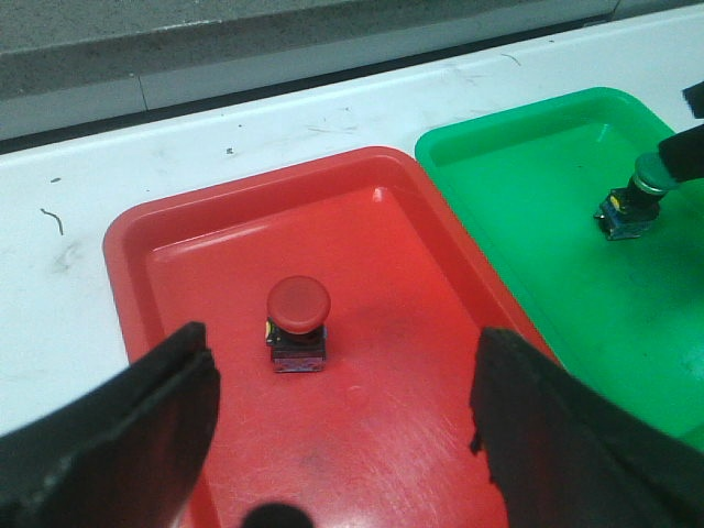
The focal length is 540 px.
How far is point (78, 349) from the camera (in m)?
0.373
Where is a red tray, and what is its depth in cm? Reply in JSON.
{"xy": [358, 442], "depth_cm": 35.0}
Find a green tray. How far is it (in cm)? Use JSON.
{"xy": [526, 173], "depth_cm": 51.8}
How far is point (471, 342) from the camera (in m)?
0.401
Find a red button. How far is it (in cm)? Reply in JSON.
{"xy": [299, 301], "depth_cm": 32.3}
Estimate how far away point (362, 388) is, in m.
0.372
